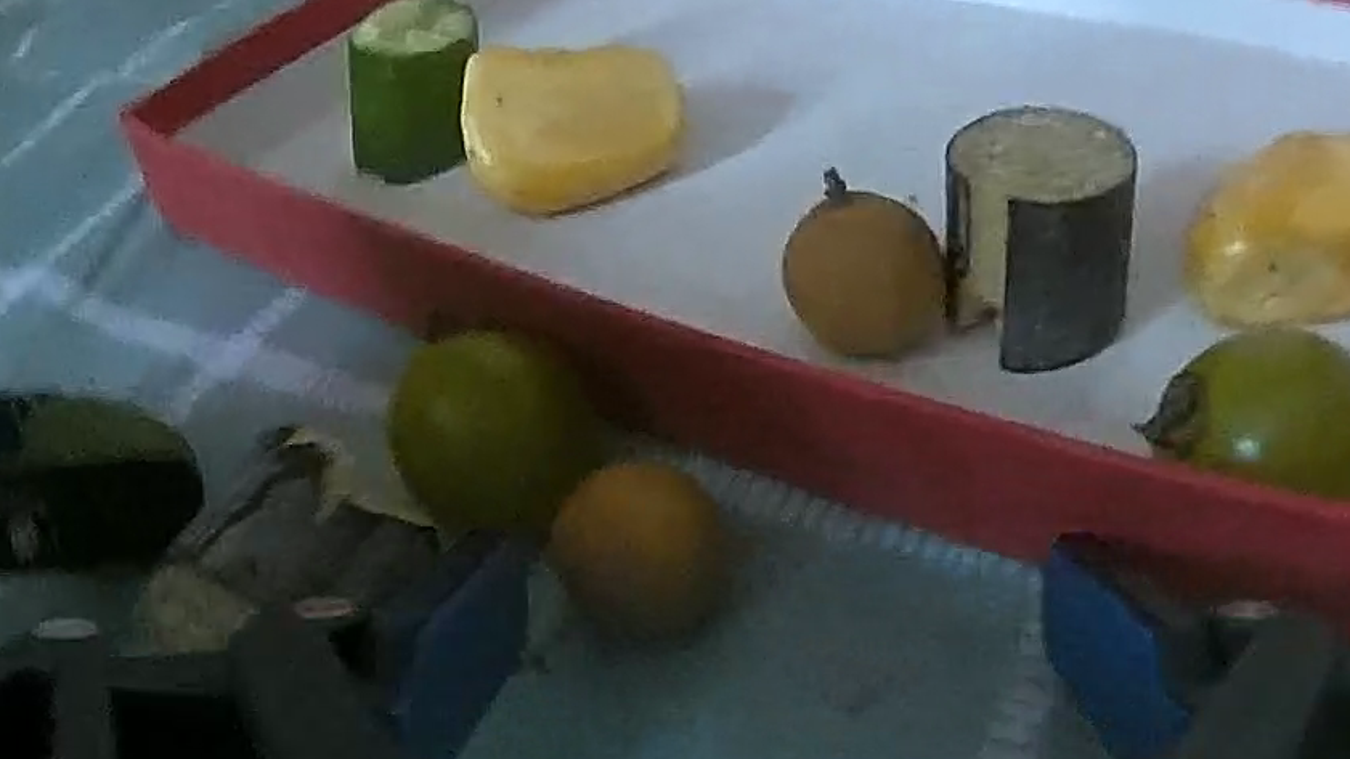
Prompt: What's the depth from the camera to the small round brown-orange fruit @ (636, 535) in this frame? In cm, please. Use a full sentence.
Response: The camera sees the small round brown-orange fruit @ (636, 535) at a depth of 16.5 cm.

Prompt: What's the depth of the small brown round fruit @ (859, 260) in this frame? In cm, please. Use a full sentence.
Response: The camera sees the small brown round fruit @ (859, 260) at a depth of 20.9 cm.

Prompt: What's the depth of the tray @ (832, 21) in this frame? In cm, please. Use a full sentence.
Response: The camera sees the tray @ (832, 21) at a depth of 33.6 cm.

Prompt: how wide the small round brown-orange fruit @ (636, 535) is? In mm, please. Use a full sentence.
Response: The estimated width of the small round brown-orange fruit @ (636, 535) is 28 mm.

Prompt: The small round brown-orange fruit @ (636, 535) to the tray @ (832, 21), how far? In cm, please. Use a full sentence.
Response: The 3D distance between the small round brown-orange fruit @ (636, 535) and the tray @ (832, 21) comes to 20.5 cm.

